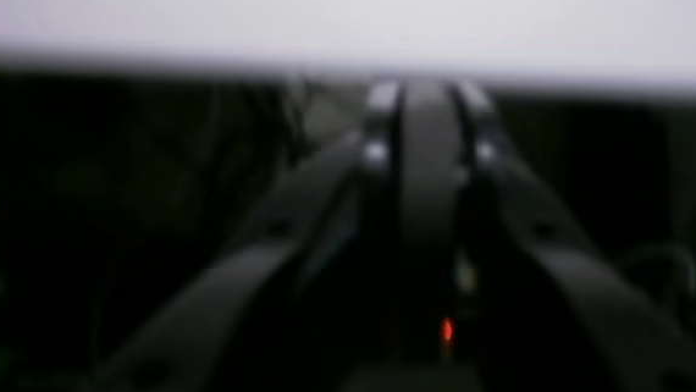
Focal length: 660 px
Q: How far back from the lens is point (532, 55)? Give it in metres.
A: 0.153 metres
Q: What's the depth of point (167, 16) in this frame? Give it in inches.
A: 6.6 inches
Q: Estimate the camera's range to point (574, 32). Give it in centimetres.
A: 15.2 centimetres
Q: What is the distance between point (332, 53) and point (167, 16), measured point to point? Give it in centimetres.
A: 4.2 centimetres
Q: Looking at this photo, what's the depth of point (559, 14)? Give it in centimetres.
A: 15.3 centimetres
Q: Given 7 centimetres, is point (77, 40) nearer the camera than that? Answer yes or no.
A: no
